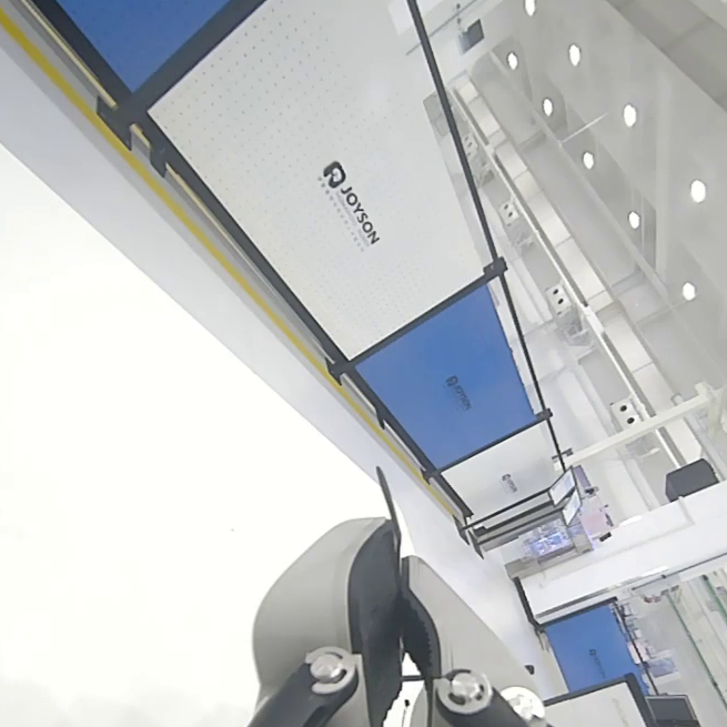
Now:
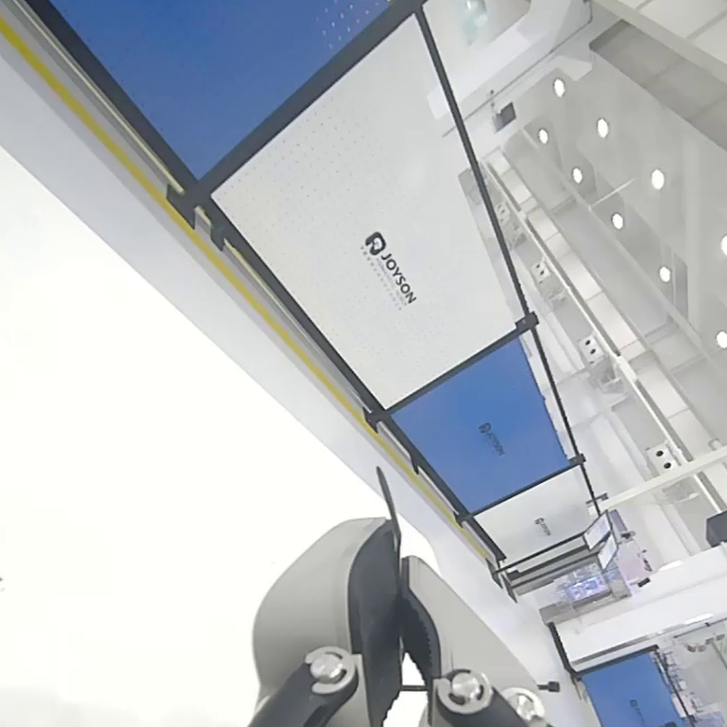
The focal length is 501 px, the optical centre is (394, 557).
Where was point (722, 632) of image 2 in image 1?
[676, 583]
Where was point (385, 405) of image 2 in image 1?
[349, 356]
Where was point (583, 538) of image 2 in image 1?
[548, 494]
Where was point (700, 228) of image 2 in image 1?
[671, 170]
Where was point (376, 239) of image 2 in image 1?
[335, 169]
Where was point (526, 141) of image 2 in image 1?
[494, 65]
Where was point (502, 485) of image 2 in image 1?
[469, 441]
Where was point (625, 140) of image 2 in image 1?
[597, 69]
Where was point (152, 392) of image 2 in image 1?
[82, 345]
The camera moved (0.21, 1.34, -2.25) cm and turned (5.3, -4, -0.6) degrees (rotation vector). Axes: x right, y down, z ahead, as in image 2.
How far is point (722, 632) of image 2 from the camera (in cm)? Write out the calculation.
In image 1: (676, 583)
Lens distortion: small
Corrected for the turn = (676, 583) rotated by (-5.3, 4, 0.6) degrees = (727, 635)
Shift in x = 727 - 722 = 5 px, too small to triangulate
Depth by eye ≈ 335.3 cm
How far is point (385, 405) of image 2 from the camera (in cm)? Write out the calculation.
In image 1: (349, 356)
Lens distortion: small
Corrected for the turn = (349, 356) rotated by (-5.3, 4, 0.6) degrees = (387, 408)
Shift in y = 408 - 405 = 3 px, too small to triangulate
Depth by eye ≈ 268.7 cm
